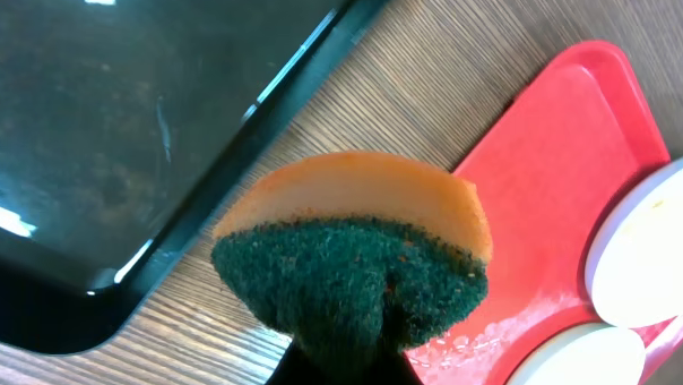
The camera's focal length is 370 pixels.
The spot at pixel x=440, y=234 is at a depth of 6.8 cm.
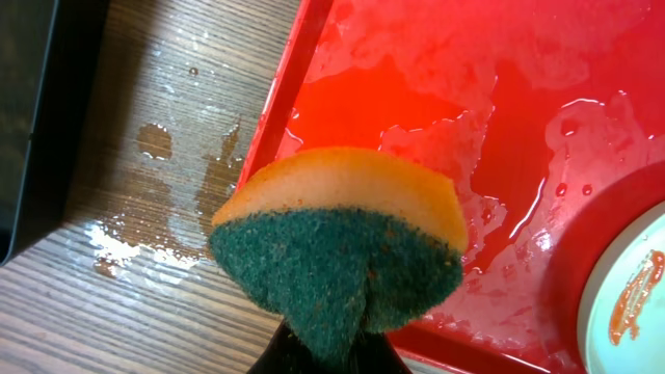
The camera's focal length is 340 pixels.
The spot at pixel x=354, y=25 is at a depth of 18.6 cm.
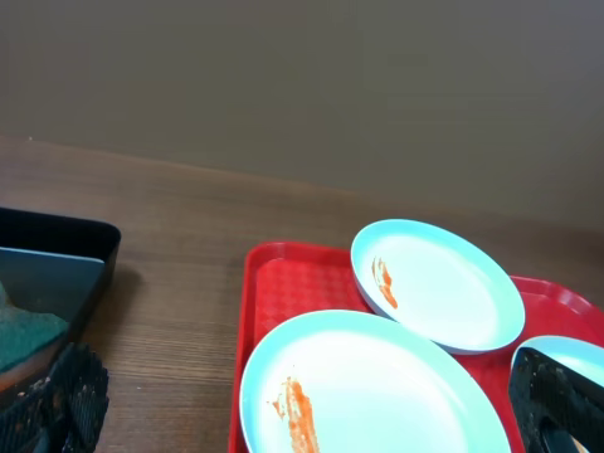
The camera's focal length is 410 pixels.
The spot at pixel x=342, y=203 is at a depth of 59.8 cm.
